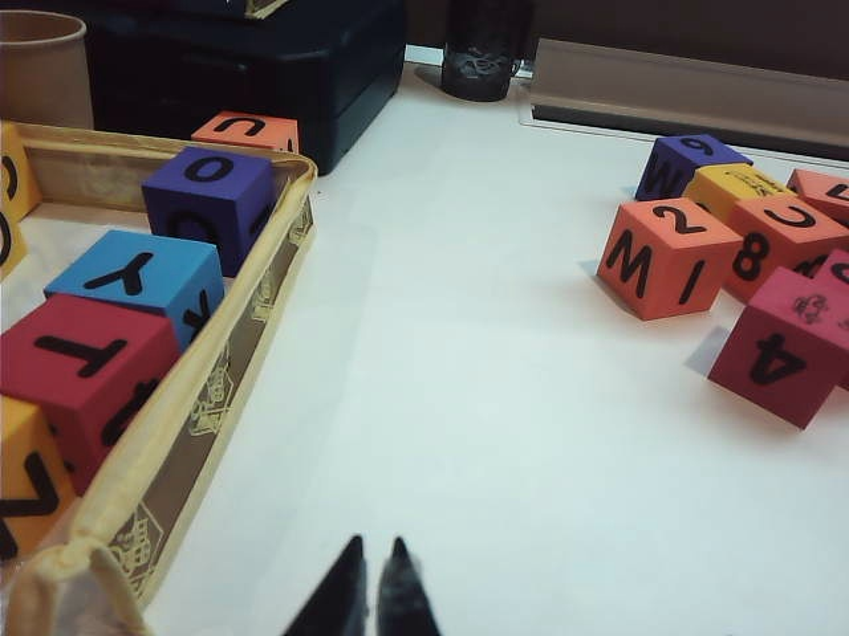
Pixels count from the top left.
If you had to point to where the cloth-sided tray at column 214, row 411 isn't, would you point left or right of centre?
Right.
To separate the orange cube at column 663, row 259 from the gripper, is it good advice to move the orange cube at column 663, row 259 toward the camera image's right?
Yes.
